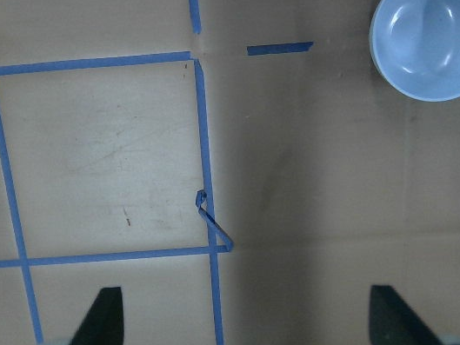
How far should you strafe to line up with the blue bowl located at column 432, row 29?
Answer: right by 0.219 m
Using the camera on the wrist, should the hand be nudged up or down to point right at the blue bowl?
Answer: up
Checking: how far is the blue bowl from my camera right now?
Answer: roughly 0.437 m
